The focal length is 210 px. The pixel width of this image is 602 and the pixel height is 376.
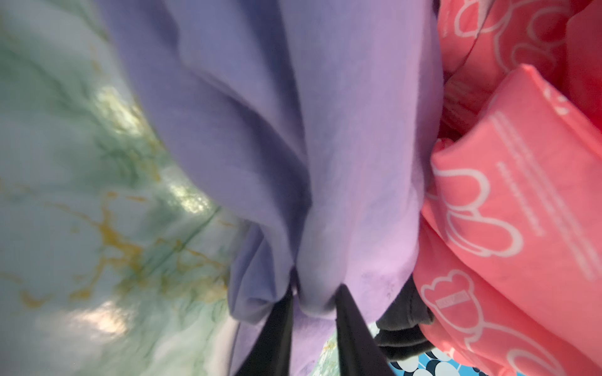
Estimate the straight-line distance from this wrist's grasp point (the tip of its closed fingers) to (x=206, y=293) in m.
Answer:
0.045

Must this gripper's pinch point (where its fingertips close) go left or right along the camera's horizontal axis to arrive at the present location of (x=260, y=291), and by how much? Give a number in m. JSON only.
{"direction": "left", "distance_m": 0.019}

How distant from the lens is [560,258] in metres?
0.064

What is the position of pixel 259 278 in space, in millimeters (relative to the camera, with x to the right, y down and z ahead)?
(-20, 36, 77)

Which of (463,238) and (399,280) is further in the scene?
(399,280)

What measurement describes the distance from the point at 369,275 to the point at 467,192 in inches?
2.29

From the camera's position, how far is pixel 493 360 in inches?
4.27

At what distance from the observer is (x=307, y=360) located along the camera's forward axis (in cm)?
12.0

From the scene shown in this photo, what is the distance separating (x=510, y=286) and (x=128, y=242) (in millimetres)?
135

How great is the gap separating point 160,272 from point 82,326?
2.1 cm

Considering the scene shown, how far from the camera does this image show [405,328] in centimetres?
17.1

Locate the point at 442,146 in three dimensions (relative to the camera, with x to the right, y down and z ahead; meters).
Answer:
(0.045, -0.009, 0.074)

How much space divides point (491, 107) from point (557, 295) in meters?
0.063

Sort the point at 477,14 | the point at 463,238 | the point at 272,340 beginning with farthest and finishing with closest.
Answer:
1. the point at 477,14
2. the point at 463,238
3. the point at 272,340

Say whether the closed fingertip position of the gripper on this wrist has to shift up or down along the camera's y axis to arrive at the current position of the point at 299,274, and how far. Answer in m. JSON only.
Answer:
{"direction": "up", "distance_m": 0.018}

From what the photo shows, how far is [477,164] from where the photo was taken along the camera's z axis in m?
0.067

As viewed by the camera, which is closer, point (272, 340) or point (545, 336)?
point (272, 340)

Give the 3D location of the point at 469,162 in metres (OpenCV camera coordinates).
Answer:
(0.050, -0.004, 0.067)

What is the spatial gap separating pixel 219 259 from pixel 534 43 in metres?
0.180

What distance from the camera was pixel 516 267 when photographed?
74mm

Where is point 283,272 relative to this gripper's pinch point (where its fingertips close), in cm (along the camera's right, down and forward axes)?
(-1.0, -1.9, -2.1)

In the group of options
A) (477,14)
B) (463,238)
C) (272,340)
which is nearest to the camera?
(272,340)

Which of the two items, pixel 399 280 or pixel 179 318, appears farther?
pixel 399 280

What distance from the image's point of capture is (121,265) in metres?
0.064

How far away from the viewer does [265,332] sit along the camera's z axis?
66mm

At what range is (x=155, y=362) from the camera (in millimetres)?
83
